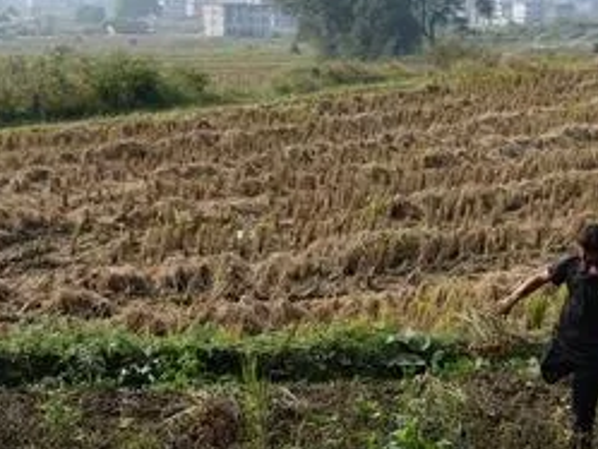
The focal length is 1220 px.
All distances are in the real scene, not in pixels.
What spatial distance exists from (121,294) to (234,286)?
116 centimetres

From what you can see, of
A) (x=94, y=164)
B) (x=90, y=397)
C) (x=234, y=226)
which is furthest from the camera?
(x=94, y=164)

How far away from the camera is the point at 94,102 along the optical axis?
26364 mm

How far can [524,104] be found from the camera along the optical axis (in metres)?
25.4

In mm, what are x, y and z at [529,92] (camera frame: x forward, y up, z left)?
(27064, 2890, -5045)

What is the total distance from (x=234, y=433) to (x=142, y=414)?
79 cm

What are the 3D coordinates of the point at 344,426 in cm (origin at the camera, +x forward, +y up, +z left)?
(742, -123, -28)

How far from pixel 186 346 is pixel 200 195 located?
7860 mm

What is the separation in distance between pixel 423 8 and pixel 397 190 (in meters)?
57.4

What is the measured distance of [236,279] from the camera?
12.6m

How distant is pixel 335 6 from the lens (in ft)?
226

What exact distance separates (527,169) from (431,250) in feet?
17.2

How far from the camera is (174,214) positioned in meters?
15.1

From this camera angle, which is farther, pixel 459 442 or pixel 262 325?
pixel 262 325

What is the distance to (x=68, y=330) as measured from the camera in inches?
369

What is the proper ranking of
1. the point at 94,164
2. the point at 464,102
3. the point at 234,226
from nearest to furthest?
the point at 234,226 → the point at 94,164 → the point at 464,102

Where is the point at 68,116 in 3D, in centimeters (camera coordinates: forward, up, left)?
(2578, 230, 491)

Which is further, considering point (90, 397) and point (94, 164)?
point (94, 164)

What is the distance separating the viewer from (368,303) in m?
11.6

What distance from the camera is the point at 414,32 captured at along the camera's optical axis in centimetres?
6751

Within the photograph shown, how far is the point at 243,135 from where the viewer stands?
831 inches

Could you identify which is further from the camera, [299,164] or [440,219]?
[299,164]

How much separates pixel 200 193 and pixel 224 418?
31.1ft
